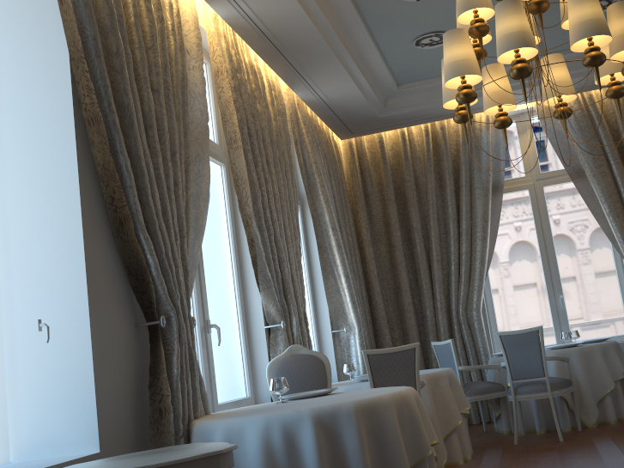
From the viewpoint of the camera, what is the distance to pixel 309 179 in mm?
9016

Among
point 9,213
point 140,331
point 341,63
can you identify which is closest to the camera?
point 9,213

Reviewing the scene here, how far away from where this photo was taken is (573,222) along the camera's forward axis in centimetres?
1625

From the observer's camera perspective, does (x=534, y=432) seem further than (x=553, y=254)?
No

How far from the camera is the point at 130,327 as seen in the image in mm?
4644

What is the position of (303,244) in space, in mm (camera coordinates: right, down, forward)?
(-101, 125, 9351)

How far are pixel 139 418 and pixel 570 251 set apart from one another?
13.4 m

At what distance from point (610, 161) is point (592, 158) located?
234 millimetres

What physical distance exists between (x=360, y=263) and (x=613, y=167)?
352cm

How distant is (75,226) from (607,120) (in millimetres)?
7794

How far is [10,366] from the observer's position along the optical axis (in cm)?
434

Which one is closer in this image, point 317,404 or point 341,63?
point 317,404

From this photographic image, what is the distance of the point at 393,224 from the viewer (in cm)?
1028

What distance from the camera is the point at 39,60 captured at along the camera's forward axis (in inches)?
179

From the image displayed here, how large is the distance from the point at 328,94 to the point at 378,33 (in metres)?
1.11

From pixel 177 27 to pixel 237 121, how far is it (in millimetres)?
1001

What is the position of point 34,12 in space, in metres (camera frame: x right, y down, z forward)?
(-1.64, -1.31, 4.60)

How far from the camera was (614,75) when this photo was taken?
5.49 meters

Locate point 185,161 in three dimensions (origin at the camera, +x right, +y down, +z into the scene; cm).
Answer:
(-90, -53, 553)

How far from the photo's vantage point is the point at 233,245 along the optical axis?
702 cm

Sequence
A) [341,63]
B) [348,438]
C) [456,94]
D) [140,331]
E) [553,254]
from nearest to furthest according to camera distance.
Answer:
[348,438] → [140,331] → [456,94] → [341,63] → [553,254]

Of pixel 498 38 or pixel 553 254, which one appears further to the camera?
pixel 553 254

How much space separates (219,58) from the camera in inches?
261
